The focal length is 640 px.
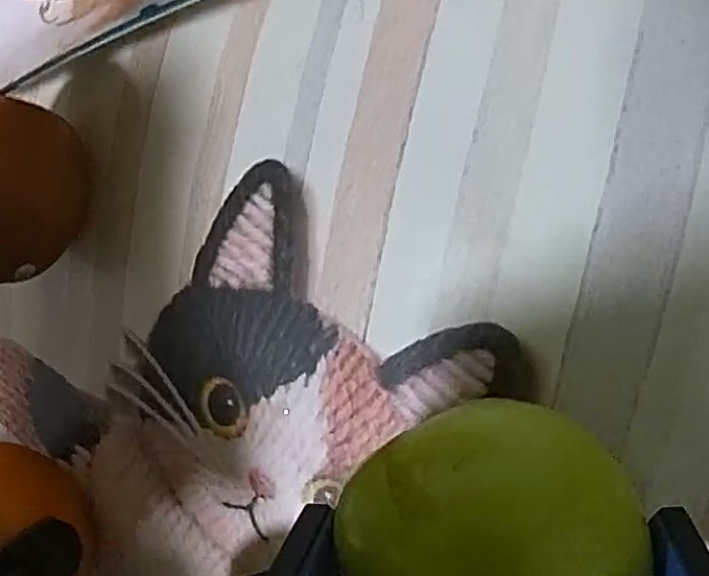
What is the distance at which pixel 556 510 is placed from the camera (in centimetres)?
8.4

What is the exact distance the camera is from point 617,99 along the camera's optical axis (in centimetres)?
11.6

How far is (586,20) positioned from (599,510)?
0.095 meters

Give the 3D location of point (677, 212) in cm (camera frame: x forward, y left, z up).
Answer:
(11.2, -6.1, 1.6)

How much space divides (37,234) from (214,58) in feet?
0.215

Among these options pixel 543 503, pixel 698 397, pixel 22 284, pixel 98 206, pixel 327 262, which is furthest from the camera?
pixel 22 284

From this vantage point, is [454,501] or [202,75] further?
[202,75]

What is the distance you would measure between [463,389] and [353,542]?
0.048m

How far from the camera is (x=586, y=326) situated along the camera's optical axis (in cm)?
12.2

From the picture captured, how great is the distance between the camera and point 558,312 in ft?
0.409

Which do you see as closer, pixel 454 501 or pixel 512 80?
pixel 454 501

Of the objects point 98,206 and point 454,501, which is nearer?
point 454,501

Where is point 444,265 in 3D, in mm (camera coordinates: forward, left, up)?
(136, -19, 5)

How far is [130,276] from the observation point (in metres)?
0.181

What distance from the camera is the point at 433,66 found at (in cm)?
13.5

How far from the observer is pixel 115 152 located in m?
0.182

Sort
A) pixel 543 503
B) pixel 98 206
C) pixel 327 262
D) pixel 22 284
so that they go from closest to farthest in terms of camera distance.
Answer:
pixel 543 503
pixel 327 262
pixel 98 206
pixel 22 284

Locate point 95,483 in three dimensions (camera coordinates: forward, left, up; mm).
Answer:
(198, 90, -62)

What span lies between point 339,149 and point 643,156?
6.7cm

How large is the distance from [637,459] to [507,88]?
0.081 meters

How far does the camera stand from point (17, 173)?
152 mm

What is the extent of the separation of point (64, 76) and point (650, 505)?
0.212 meters

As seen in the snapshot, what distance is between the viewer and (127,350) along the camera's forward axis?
18.4cm
